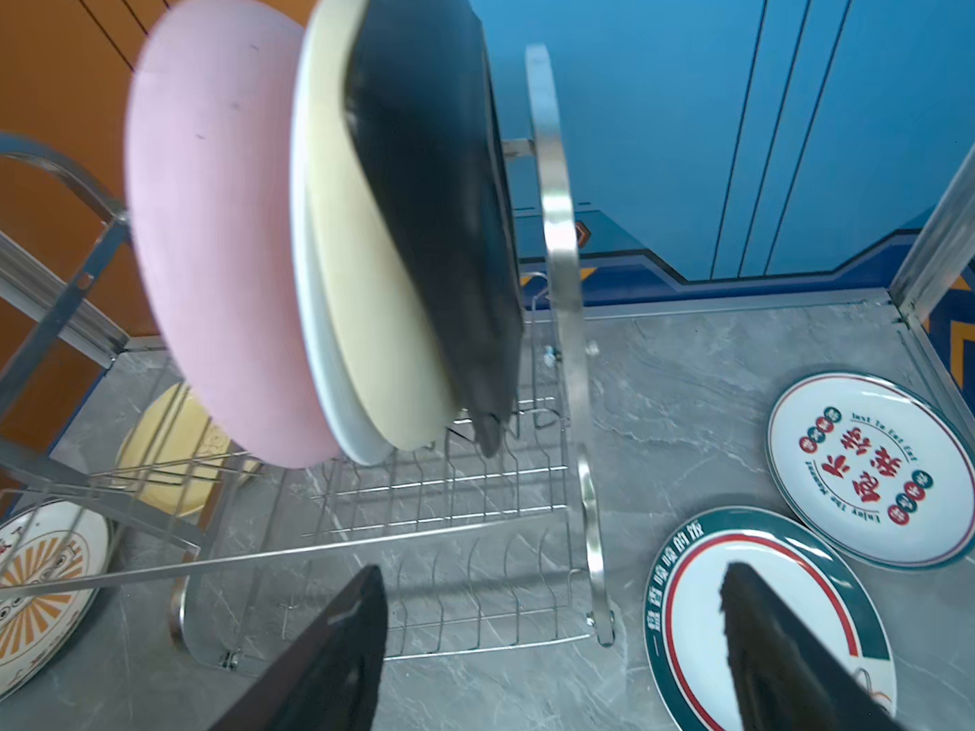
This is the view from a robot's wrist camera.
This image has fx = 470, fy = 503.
Query: Is the black square plate at 437,206 down or up from the cream plate at 373,320, going by the image?
Result: up
Query: Is the black square plate at 437,206 to the right of the parallel jaws?
Result: No.
Query: quick one: does the cream plate at 373,320 have to move left or right to line up with the gripper?
Result: right
